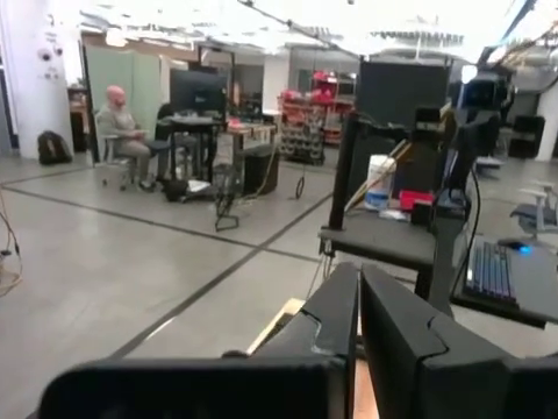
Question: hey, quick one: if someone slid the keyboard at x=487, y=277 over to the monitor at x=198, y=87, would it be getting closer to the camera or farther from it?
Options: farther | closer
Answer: farther

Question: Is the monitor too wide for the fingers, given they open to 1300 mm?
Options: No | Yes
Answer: No

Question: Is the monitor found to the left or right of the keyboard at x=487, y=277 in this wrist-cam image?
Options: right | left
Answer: left

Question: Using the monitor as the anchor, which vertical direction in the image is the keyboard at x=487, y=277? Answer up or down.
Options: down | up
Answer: down

